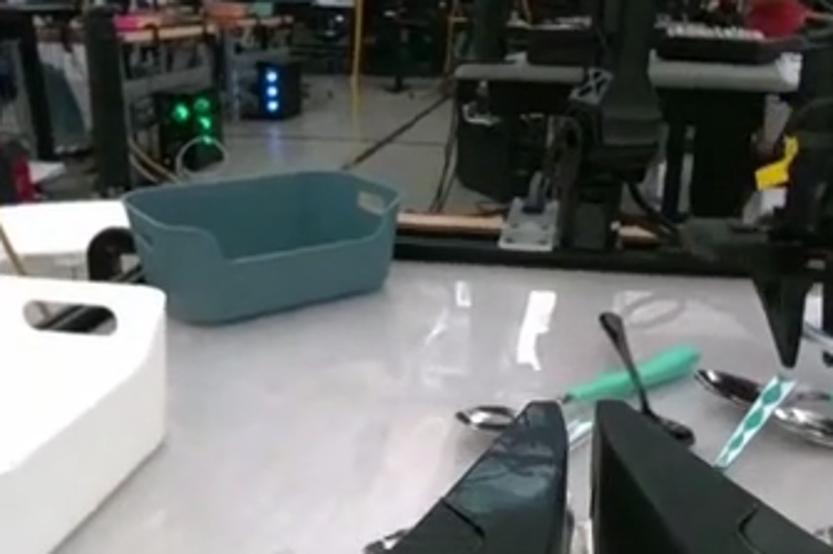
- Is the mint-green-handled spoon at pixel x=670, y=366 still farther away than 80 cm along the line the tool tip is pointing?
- No
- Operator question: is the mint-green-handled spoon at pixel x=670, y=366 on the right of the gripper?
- Yes
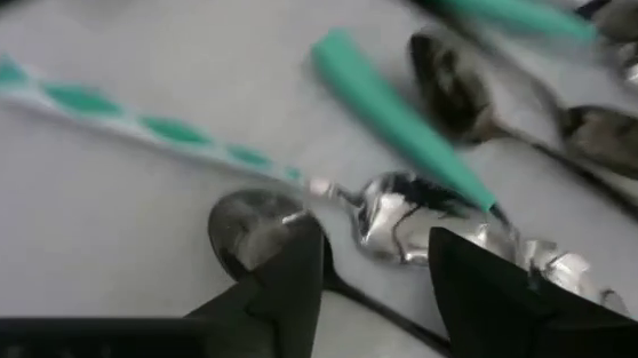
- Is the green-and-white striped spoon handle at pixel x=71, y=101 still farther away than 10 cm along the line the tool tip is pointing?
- No
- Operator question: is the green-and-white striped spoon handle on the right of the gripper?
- No
